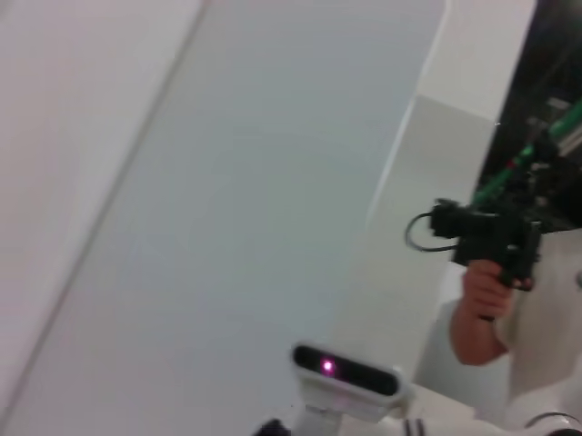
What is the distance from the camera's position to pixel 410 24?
95.4 centimetres

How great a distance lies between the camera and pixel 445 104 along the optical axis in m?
1.849

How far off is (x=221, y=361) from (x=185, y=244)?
0.622 feet

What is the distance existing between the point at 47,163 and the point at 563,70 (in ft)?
10.875

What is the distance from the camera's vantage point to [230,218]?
0.884 meters

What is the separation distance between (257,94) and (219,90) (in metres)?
0.065

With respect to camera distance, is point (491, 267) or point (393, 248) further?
point (393, 248)

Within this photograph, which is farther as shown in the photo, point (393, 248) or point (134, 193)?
point (393, 248)

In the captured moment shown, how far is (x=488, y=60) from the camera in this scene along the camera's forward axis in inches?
73.75

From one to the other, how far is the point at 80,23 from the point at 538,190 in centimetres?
91.2

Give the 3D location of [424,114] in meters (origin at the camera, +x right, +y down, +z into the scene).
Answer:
(0.461, -0.354, 1.847)

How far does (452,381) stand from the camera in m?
1.997

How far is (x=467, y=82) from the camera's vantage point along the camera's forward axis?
186.2 cm

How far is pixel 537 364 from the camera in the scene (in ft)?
3.152

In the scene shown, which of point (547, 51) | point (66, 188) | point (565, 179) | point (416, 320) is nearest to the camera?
point (66, 188)

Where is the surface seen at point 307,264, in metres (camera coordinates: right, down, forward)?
(0.035, 0.068, 0.867)

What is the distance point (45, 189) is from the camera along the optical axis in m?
0.701
